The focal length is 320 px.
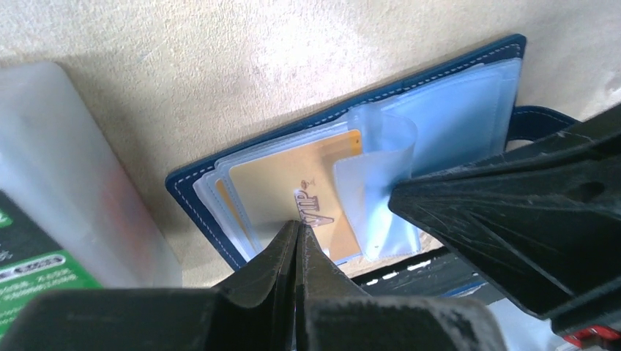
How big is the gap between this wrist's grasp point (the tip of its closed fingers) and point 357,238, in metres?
0.039

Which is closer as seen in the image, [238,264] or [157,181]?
[157,181]

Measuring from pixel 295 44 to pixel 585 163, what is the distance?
104 millimetres

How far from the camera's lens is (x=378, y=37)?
11.5 cm

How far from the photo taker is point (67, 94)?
8.8 centimetres

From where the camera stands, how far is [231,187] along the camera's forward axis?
0.427 ft

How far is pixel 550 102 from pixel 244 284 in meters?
0.181

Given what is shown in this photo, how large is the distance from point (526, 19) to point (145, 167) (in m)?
0.165

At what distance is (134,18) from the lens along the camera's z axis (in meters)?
0.089

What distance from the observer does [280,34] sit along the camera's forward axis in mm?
104

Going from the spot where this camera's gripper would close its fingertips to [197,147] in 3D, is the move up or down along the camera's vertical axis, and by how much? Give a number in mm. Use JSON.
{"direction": "up", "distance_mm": 36}

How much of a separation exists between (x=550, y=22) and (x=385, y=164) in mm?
94

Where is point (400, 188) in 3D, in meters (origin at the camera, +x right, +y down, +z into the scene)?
(0.040, 0.005, 0.149)

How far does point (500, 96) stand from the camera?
14.1 centimetres

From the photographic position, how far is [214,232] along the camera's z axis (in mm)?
143

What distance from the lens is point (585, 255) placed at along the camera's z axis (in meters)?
0.113

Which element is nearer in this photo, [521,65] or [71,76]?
[71,76]

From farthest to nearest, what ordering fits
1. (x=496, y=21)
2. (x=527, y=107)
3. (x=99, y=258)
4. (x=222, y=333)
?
(x=527, y=107), (x=496, y=21), (x=99, y=258), (x=222, y=333)

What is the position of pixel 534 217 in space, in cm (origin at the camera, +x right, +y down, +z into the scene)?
(8.1, 1.5, 11.6)

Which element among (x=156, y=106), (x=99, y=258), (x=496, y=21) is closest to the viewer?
(x=99, y=258)

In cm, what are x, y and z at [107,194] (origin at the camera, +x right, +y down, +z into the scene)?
(-6.4, 0.5, 9.6)

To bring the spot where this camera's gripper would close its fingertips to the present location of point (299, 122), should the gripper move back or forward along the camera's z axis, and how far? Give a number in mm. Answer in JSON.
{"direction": "back", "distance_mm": 23}

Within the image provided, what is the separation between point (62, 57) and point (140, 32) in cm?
2.3

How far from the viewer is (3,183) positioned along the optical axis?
6.5 centimetres

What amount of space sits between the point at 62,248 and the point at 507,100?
0.174 meters

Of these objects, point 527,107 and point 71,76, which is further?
point 527,107

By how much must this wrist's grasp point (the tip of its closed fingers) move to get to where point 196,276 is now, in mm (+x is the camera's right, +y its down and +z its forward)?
(-55, 28, 17)
